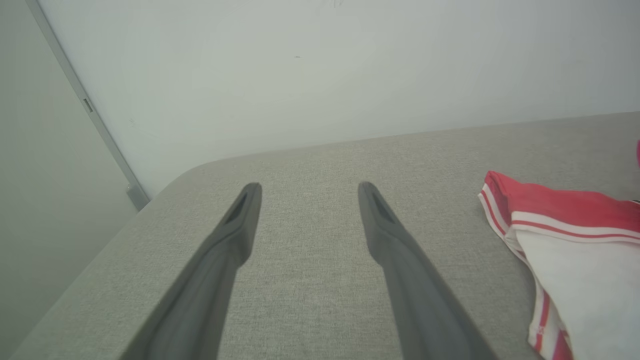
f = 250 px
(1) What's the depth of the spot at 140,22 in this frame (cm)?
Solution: 55.9cm
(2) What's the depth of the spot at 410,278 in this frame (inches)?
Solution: 2.6in
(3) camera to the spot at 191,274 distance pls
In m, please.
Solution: 0.065m
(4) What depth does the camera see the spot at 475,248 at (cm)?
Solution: 22.7cm
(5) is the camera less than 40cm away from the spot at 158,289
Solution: yes
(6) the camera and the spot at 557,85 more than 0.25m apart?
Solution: yes
